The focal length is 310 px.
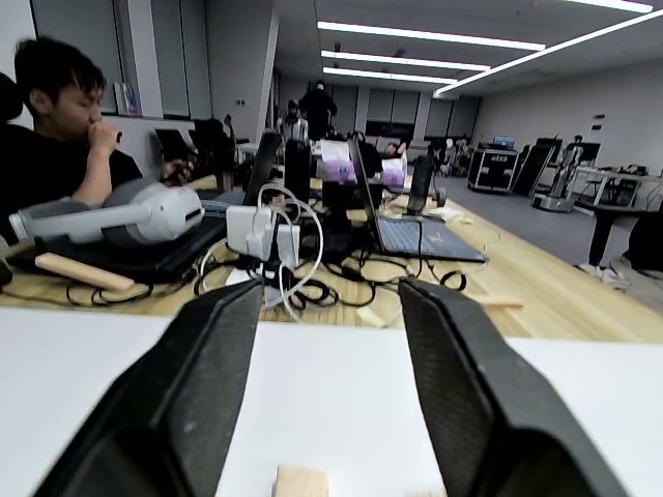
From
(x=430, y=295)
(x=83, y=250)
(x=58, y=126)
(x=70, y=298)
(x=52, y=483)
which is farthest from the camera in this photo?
(x=58, y=126)

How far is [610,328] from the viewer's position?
48.1cm

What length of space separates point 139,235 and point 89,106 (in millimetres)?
691

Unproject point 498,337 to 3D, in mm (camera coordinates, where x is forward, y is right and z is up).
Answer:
(65, 34, -14)

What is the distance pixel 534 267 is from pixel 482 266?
0.13m

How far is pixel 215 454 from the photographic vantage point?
0.07 meters

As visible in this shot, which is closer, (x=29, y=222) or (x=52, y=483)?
(x=52, y=483)

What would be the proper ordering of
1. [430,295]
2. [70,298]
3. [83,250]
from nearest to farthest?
[430,295] → [70,298] → [83,250]

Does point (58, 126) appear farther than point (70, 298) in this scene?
Yes

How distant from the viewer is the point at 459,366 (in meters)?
0.06

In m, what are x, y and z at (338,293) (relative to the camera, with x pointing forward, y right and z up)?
(0.495, 0.011, -0.043)

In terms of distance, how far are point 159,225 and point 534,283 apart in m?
0.70

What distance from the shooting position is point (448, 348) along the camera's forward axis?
0.07 metres

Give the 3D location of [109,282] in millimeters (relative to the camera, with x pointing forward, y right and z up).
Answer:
(461, -324, -23)

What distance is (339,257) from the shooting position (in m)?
0.63

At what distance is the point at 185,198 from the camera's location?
591 millimetres

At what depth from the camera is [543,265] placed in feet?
2.34

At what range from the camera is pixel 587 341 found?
0.44 meters

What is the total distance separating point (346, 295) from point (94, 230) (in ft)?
1.42

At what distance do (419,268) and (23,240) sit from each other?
2.340 feet

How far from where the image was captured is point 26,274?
1.594ft

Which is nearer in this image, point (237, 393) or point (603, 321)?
point (237, 393)

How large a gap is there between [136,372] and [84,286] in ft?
1.73
